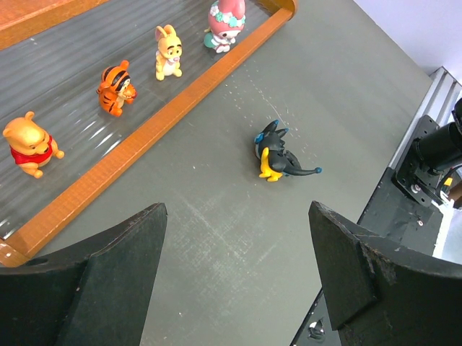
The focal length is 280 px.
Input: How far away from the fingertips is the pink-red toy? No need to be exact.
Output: 26 cm.
